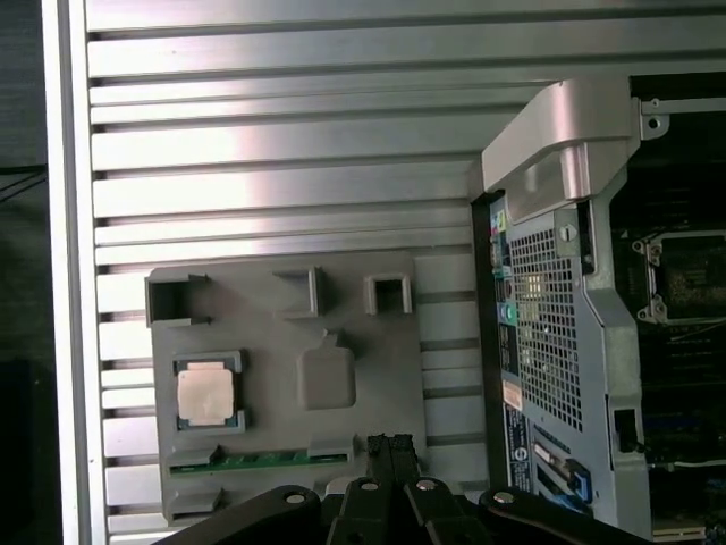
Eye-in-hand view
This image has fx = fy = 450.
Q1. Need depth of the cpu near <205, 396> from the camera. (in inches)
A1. 13.8 inches

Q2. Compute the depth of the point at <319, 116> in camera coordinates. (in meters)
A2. 0.382 meters

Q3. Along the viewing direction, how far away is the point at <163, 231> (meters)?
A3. 0.377 meters

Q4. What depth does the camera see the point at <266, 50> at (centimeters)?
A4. 38.3 centimeters

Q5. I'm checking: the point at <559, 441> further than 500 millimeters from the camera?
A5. Nope

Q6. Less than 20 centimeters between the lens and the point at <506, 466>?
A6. Nope

